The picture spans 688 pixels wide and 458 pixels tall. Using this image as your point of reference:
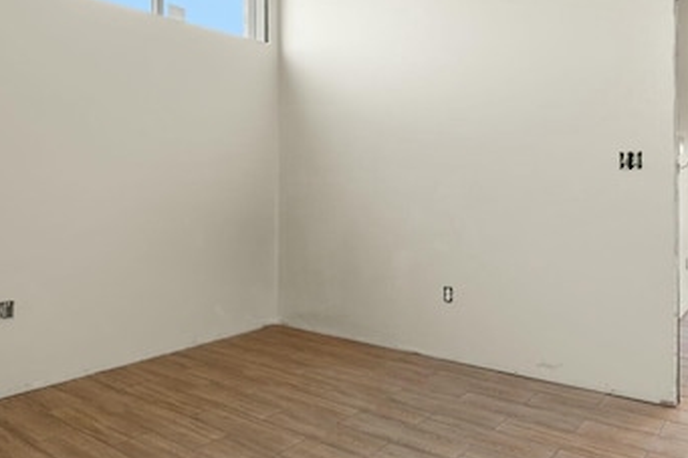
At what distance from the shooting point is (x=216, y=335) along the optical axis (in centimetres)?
438

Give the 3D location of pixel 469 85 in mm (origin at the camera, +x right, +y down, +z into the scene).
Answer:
(811, -939, 3699)

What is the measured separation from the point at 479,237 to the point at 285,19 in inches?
96.0

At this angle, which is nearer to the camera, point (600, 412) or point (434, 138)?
point (600, 412)

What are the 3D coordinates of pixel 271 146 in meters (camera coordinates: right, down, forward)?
(-0.61, -0.70, 4.73)

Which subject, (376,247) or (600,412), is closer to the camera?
(600,412)

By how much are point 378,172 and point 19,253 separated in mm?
2356

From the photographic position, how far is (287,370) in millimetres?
3678

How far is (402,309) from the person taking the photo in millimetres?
4144

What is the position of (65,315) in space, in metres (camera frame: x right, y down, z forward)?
(-1.67, 0.51, 3.45)

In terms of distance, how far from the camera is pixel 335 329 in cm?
453

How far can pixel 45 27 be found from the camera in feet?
10.5

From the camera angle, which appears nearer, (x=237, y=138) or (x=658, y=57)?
(x=658, y=57)

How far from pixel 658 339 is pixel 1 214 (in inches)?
141

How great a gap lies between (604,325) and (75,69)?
11.2ft

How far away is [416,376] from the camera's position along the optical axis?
3.58m

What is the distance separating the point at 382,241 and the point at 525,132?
1.30 metres

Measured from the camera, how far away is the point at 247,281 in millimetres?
4604

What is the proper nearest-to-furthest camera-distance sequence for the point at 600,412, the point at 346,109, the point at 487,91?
the point at 600,412
the point at 487,91
the point at 346,109

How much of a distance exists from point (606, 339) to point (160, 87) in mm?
3188

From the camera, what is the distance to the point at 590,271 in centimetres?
330

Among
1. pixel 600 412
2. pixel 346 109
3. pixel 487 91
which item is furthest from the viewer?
pixel 346 109

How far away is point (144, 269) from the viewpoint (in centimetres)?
384
